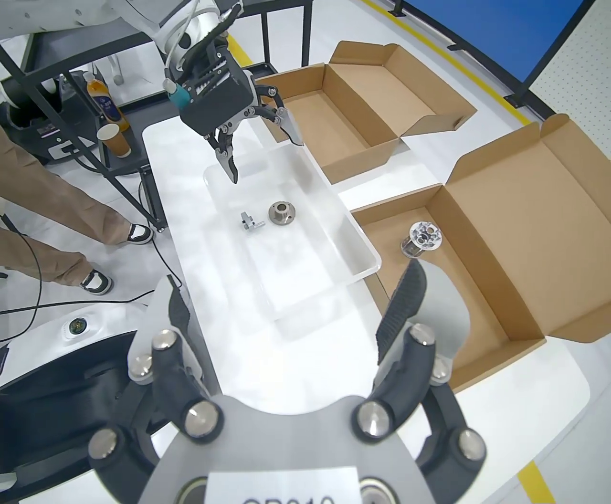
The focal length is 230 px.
Would point x=329, y=49 be more than 90 cm from the camera in this shot? Reply YES or NO.
YES

If I drew a straight line from point x=329, y=49 to point x=473, y=489, how long would it be?
Around 247.1 cm

Less than 70 cm between the lens and point x=347, y=205? Reply YES or NO.
YES

How far away does point x=362, y=78 sit from the point where this was shot?
Around 58.3 cm

depth of point x=473, y=489
Around 30.7 cm

is point x=373, y=303 more distant from the lens than point x=418, y=218
Reply YES or NO.
NO

Depth reading at point x=168, y=495?
Around 4.5 cm

I want to know how far point x=168, y=495 is from point x=347, y=205.
Around 49.4 cm

